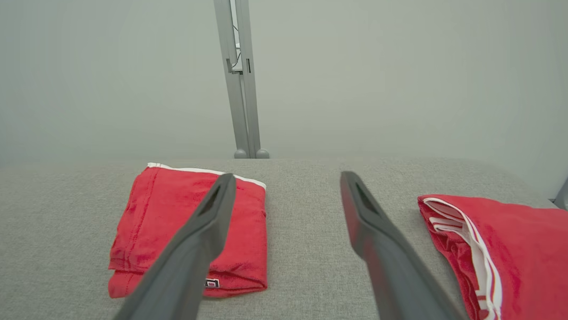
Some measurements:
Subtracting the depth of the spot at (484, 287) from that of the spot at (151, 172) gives 10.2 cm.
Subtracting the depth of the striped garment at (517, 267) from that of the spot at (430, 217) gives 7.9 cm.
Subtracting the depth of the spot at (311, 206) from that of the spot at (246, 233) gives -8.8 cm.
